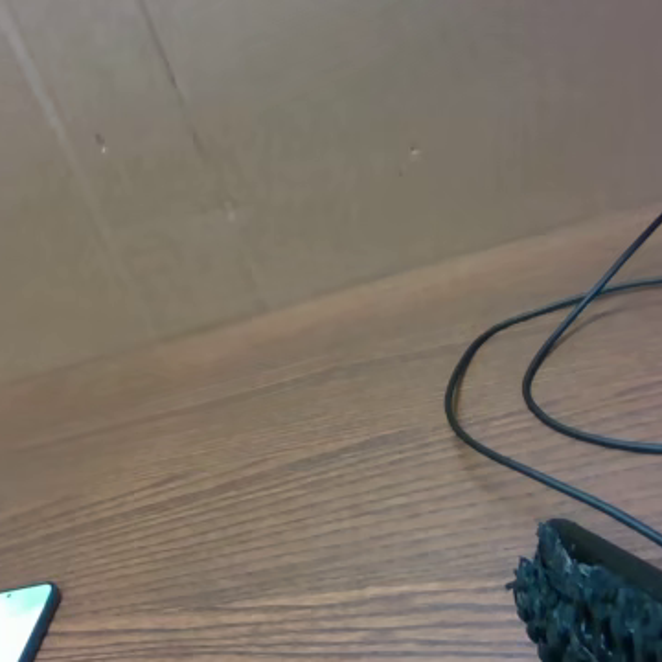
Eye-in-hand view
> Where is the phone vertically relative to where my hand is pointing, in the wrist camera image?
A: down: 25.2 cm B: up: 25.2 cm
A: down: 25.2 cm
